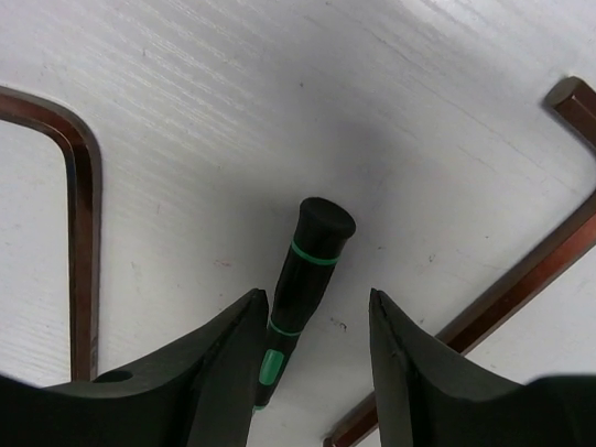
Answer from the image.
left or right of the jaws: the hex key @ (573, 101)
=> Right, judging by the image.
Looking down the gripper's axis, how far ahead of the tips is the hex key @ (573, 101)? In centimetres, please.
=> 2.7 centimetres.
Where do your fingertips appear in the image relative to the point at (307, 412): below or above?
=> In the image, the fingertips are above the point at (307, 412).
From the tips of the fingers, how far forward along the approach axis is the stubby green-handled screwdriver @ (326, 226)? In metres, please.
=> About 0.007 metres.
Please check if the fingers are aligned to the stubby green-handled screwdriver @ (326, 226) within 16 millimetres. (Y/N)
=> N
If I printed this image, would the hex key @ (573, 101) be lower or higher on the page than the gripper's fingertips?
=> In the image, the hex key @ (573, 101) appears higher than the gripper's fingertips.
